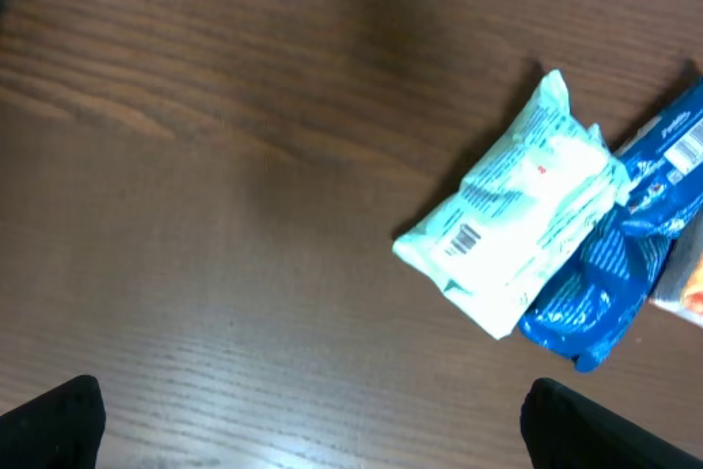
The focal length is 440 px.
Determine how far the end effector tips are from the blue packet near (680, 157).

around 10.4 inches

which way to nudge the arm for the barcode near (465, 239), left or right

right

How far to go forward till I'm level with the barcode near (465, 239)?

around 5.8 inches

